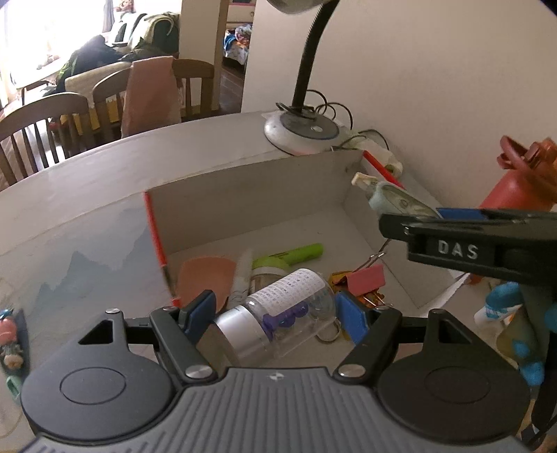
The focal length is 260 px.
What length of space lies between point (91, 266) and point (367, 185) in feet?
1.047

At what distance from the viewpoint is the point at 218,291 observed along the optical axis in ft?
0.831

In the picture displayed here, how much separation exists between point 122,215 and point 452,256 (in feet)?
1.211

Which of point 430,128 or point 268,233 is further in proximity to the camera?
point 430,128

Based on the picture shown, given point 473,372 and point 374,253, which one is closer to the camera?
point 473,372

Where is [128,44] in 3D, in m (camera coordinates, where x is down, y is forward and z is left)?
(-1.621, 1.540, 1.272)

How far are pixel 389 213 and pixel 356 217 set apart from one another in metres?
0.183

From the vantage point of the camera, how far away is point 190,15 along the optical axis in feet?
4.076

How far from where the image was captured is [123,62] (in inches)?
46.13

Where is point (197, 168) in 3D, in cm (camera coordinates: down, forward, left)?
(-10.4, 40.0, 12.7)

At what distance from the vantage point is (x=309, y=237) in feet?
1.129

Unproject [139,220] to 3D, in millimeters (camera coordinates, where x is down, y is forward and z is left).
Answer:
(-16, 319, 185)

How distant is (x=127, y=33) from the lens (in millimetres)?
1802

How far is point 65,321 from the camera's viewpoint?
212 mm

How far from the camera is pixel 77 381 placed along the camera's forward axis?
0.146 ft

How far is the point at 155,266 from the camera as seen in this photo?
0.283 m

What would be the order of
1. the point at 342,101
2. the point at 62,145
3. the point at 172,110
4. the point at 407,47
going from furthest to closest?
the point at 62,145 → the point at 172,110 → the point at 342,101 → the point at 407,47

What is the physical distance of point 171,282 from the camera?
0.175m

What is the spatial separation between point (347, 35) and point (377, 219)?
0.527 m

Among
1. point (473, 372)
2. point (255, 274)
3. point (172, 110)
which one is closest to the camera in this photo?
point (473, 372)

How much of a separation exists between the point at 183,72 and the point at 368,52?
61.2cm

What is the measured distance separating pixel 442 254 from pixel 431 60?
1.711 feet

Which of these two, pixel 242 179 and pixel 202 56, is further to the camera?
pixel 202 56
